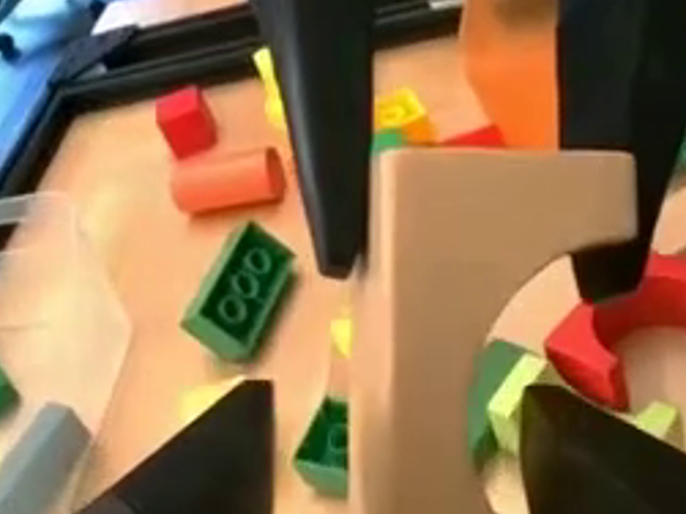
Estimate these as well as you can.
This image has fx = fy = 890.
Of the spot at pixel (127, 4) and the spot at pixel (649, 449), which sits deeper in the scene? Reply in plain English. The spot at pixel (127, 4).
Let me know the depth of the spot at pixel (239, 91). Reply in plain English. Close to 609 mm.
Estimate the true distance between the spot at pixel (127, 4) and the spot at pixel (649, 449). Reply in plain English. The distance is about 769 mm.
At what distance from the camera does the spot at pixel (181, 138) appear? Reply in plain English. 562 mm or so.
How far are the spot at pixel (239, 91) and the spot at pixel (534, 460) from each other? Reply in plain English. Straight line: 536 mm.
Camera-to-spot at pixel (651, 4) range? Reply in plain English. 115 mm, roughly.
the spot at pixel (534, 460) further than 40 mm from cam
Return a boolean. True
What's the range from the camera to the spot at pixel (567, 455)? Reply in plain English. The spot at pixel (567, 455) sits about 89 mm away.
